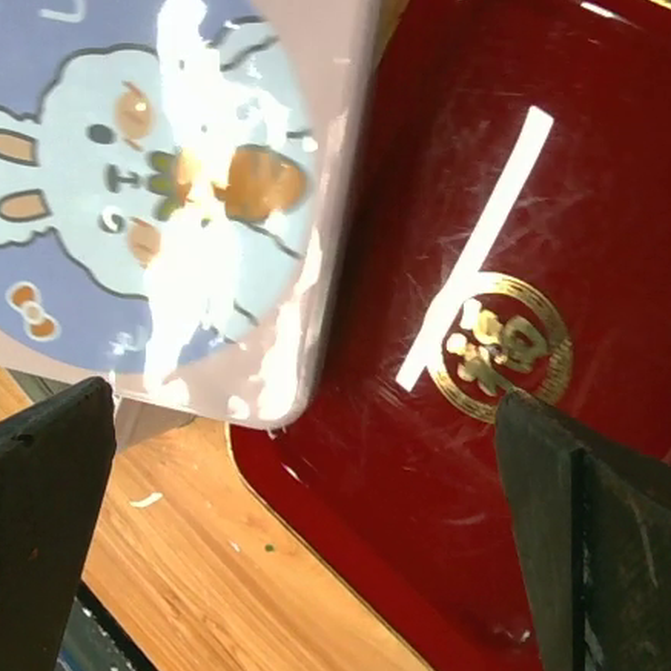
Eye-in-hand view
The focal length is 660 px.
Prompt: The gold emblem at (505, 349): left or right of the hand?
Response: right

Prompt: How far must I push the gripper forward so the fingertips line up with the red tray at (668, 220) in cm? Number only.
Response: 6.6

Prompt: Does the TCP fall short of the gold emblem at (505, 349) after 10 cm along its heading? True or false?
Response: false

Prompt: Does the red tray at (668, 220) sit on the left-hand side of the gripper in this picture? True or false?
Response: false

